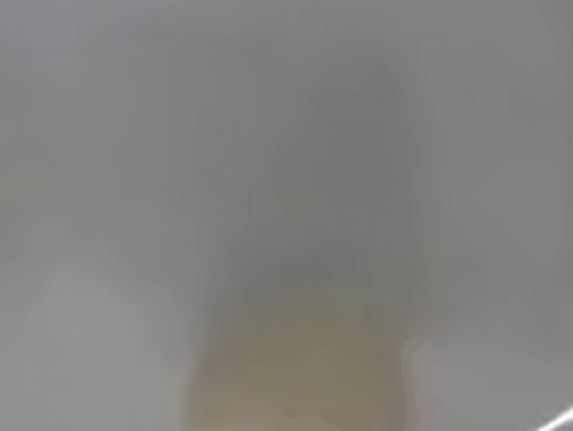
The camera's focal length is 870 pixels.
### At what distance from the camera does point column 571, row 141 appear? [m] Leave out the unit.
0.329

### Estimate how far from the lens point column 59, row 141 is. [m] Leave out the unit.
0.296

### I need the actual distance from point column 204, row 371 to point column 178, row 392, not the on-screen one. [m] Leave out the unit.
0.012

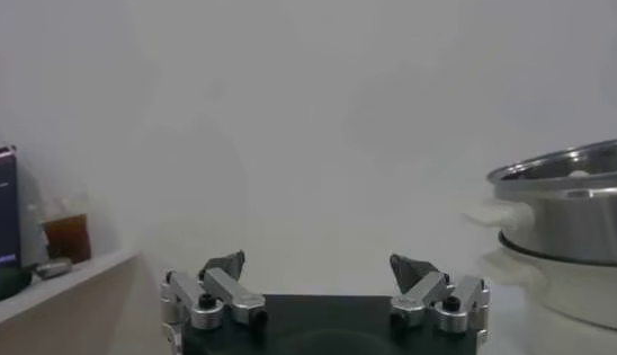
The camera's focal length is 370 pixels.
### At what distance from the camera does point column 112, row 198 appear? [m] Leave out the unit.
0.755

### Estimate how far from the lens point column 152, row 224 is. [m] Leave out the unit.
0.755

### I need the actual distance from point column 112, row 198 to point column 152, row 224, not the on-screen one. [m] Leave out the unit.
0.100

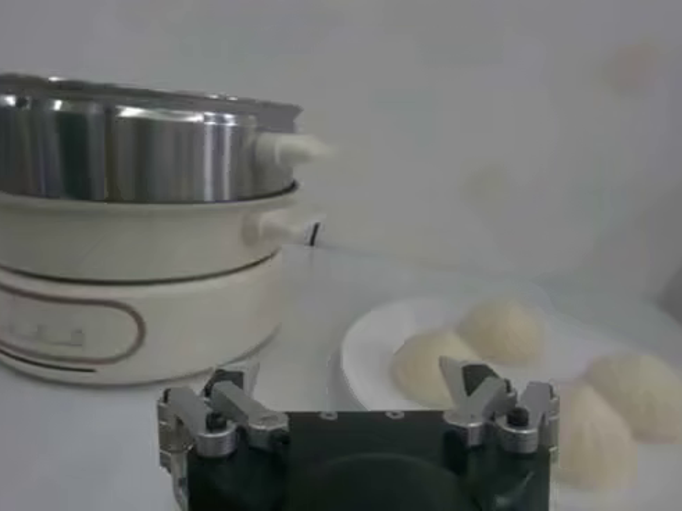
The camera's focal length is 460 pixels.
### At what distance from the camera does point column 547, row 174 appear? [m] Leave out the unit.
0.671

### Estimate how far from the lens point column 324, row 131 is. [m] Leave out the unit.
0.735

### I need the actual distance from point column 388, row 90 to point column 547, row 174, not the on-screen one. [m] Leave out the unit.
0.267

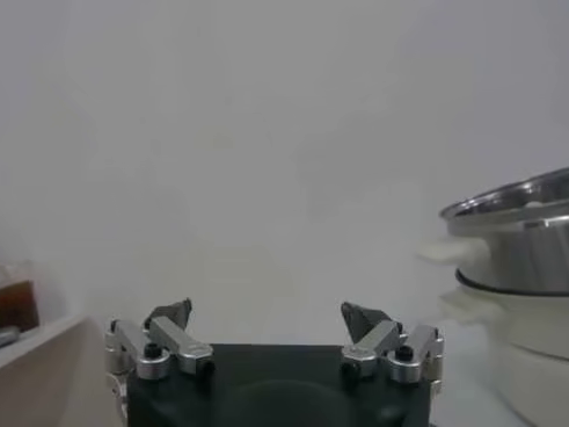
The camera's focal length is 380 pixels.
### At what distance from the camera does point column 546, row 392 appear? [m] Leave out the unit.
0.350

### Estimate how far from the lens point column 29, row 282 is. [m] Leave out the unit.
0.667

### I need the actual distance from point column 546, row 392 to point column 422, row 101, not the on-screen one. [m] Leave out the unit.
0.532

